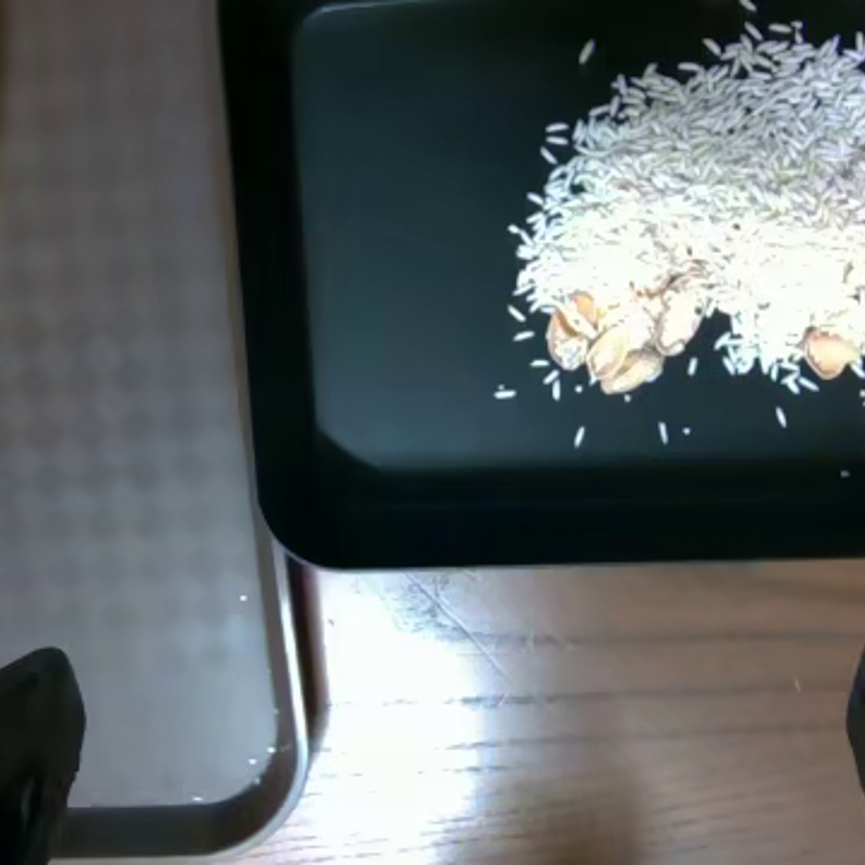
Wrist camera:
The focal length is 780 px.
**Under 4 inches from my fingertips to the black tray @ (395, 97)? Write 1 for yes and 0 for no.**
0

